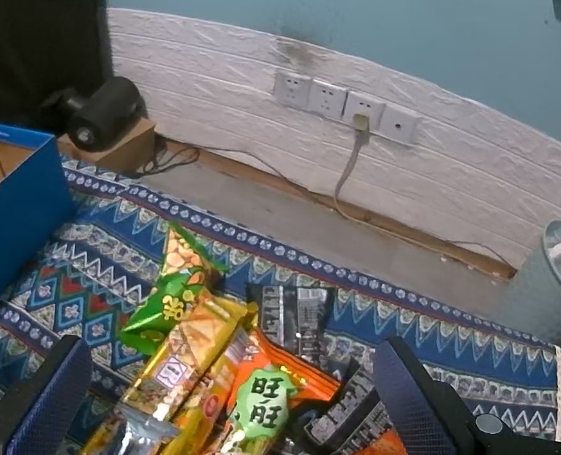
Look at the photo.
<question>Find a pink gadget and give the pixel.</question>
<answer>not in this picture</answer>
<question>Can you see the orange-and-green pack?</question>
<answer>yes</answer>
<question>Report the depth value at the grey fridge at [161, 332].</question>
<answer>grey fridge not visible</answer>
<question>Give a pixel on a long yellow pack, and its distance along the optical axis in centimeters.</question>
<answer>[180, 375], 28.8 cm</answer>
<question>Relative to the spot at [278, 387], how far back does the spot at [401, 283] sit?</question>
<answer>64.6 cm</answer>
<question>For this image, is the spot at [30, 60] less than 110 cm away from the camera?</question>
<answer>yes</answer>
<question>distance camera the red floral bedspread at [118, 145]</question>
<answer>no red floral bedspread in this image</answer>
